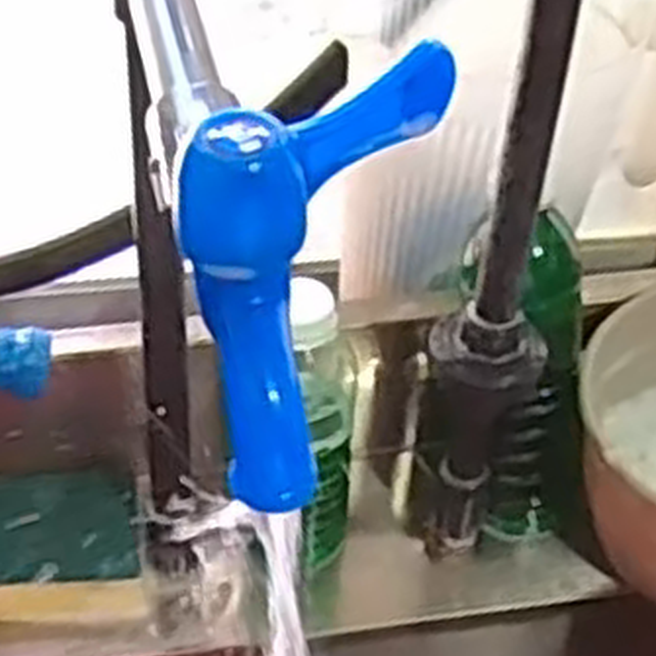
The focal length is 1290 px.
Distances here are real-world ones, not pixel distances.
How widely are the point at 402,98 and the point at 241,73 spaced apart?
42.3cm

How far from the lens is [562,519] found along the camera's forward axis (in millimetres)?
697

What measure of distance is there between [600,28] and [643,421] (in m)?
0.215

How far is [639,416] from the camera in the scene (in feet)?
2.370

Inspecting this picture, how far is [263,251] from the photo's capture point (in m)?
0.286

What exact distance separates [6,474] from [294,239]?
0.447m

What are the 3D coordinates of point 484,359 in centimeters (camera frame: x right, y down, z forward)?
(7.1, 1.4, 58.8)

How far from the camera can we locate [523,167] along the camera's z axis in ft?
1.736

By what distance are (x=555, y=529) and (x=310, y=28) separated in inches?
11.82

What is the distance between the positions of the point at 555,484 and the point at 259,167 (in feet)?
1.482

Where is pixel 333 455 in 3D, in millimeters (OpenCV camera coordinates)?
(3, 64, 650)

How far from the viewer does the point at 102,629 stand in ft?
2.177

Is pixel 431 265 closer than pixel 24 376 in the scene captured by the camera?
No

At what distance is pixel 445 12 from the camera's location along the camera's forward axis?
2.231ft

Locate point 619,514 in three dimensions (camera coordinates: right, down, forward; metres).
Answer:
(0.145, 0.093, 0.649)

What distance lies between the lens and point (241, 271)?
286mm

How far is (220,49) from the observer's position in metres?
0.697

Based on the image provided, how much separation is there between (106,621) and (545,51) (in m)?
0.367

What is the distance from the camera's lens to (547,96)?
0.502 meters
